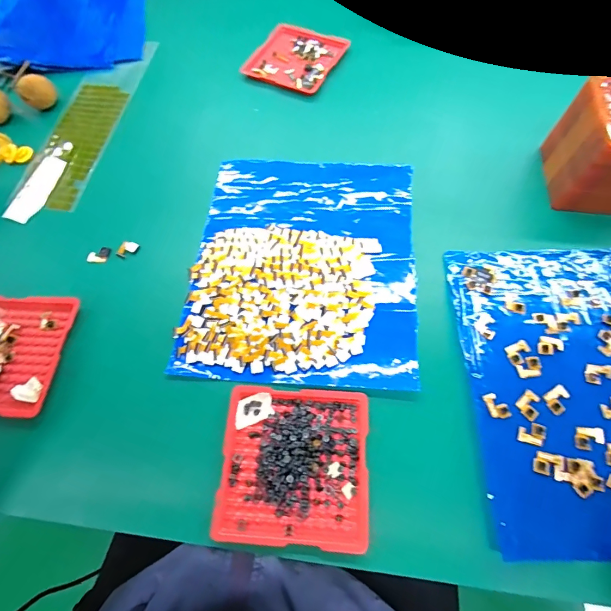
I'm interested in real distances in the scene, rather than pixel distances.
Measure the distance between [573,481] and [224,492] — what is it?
0.772 ft

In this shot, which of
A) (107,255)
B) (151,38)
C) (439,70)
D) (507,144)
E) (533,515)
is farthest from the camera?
(151,38)

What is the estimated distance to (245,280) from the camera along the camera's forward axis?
1.086 ft

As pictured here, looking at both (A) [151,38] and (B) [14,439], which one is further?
(A) [151,38]

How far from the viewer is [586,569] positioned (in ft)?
0.769

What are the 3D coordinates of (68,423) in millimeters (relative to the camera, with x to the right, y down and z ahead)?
(-179, 89, 284)

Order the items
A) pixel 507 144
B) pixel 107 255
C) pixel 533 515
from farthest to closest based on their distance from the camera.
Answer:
pixel 507 144 > pixel 107 255 > pixel 533 515

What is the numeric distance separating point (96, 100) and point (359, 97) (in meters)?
0.316

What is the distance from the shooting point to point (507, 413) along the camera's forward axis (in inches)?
10.75

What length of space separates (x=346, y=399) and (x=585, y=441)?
0.168 metres

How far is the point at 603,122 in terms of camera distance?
29.2cm

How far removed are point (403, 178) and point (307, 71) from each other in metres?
0.191

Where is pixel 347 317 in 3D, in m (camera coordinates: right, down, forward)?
(0.035, 0.010, 0.310)

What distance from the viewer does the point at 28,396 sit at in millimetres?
290

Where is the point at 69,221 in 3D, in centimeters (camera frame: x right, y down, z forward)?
(-23.7, -8.5, 38.0)

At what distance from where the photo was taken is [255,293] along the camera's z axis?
324 mm

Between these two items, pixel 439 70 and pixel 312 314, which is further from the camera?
pixel 439 70

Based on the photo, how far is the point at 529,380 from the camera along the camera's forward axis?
0.284m

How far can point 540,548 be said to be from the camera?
23.8 centimetres

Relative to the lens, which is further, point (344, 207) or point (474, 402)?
point (344, 207)

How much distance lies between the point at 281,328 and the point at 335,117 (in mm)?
266

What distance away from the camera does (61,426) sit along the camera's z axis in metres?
0.283

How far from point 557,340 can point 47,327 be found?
16.34 inches
